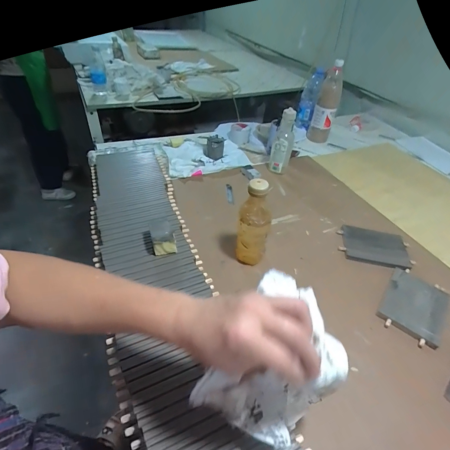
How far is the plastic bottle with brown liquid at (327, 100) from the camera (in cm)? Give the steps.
Opposite edges: (342, 59), (315, 142)
Physical size ≈ 34.5 cm
Size in the image = √((342 − 315)² + (142 − 59)²) = 87 px
Focal length ≈ 280 px
Depth = focal length × physical size ÷ size in the image = 280 × 34.5 ÷ 87 = 111.0 cm
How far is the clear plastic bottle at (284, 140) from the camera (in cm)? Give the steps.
Opposite edges: (291, 107), (275, 173)
Physical size ≈ 21.8 cm
Size in the image = √((291 − 275)² + (173 − 107)²) = 68 px
Depth = focal length × physical size ÷ size in the image = 280 × 21.8 ÷ 68 = 89.8 cm
